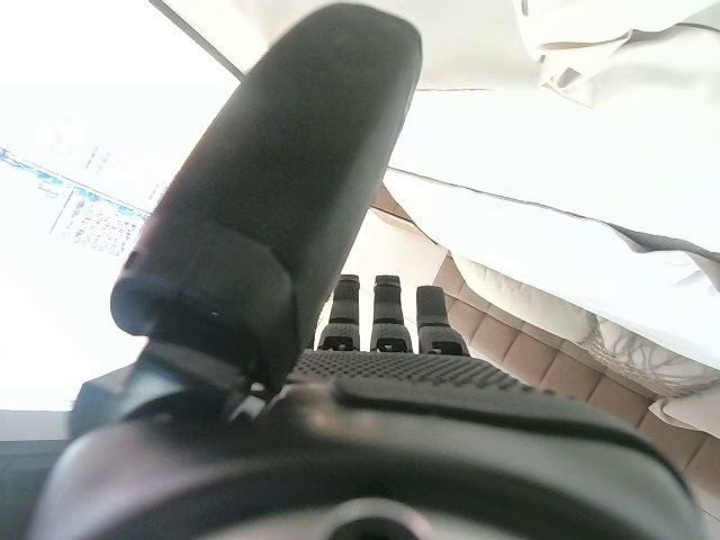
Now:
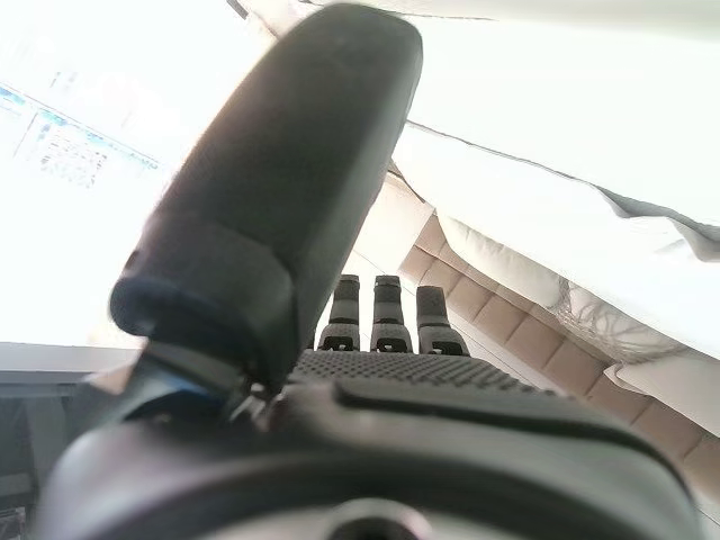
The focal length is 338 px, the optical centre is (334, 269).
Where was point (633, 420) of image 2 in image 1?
[689, 459]
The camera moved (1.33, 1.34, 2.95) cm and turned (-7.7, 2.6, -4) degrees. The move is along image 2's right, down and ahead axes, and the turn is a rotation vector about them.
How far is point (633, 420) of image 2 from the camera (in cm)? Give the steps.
In image 1: (689, 459)
Lens distortion: small
With the camera's turn undone = (689, 459) rotated by (7.7, -2.6, 4) degrees = (626, 417)
Shift in x = 626 - 633 = -7 px, too small to triangulate
Estimated depth ~ 156.3 cm
